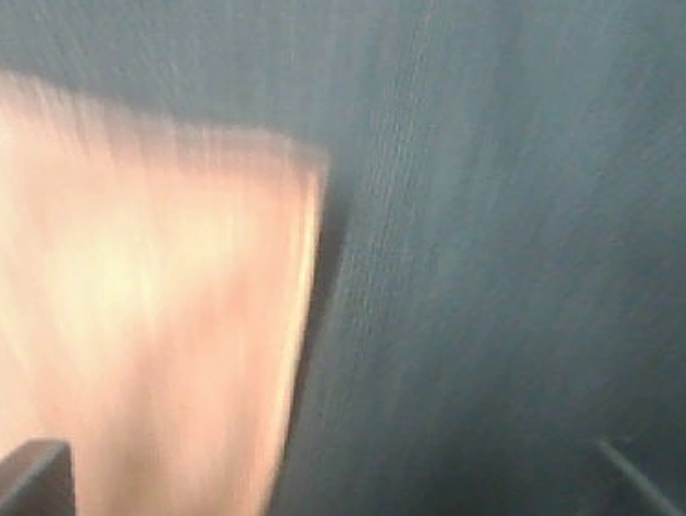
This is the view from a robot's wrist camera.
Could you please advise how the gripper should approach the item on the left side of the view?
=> It would be best to get a steadier view first, then approach slowly and gently, since it's unclear what the item is.
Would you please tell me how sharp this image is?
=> Very blurry, apparently from motion.
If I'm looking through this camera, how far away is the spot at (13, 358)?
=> ~169 mm
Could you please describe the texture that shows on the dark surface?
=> The dark grey-blue surface shows faint, fine streaks or lines running mostly up and down.
